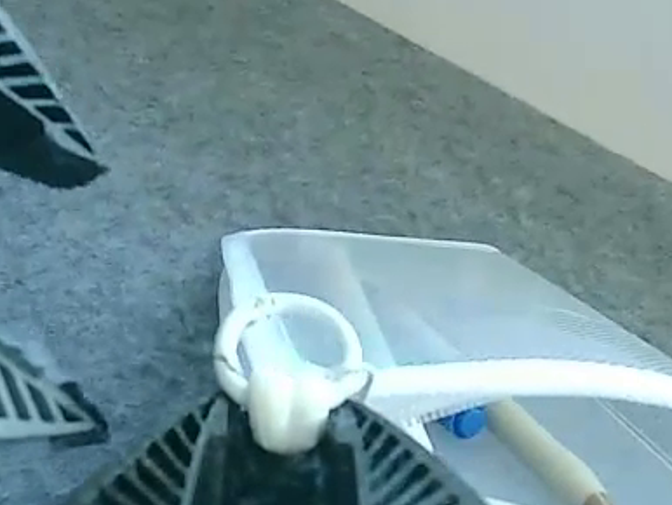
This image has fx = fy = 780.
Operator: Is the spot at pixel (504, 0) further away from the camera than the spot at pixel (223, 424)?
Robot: yes
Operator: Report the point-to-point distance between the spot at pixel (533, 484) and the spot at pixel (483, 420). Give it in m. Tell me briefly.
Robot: About 0.028 m.
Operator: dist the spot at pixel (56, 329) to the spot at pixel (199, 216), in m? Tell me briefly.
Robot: Somewhere around 0.088 m.
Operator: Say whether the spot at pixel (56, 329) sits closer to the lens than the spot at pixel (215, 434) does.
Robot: no
